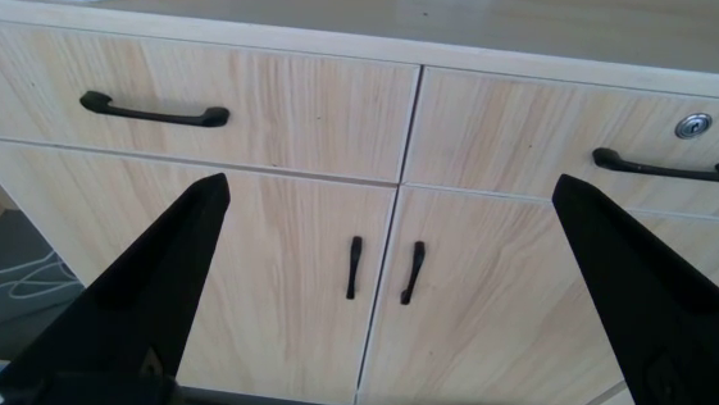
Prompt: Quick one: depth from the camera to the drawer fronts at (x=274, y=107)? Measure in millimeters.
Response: 351 mm

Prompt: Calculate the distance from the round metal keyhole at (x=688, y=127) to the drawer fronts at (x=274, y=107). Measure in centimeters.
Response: 33.2 cm

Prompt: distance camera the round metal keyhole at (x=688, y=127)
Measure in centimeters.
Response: 33.5 cm

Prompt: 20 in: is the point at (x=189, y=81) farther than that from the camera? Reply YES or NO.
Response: NO

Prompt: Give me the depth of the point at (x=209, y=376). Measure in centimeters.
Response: 87.5 cm

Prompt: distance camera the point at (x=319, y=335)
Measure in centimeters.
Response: 67.2 cm

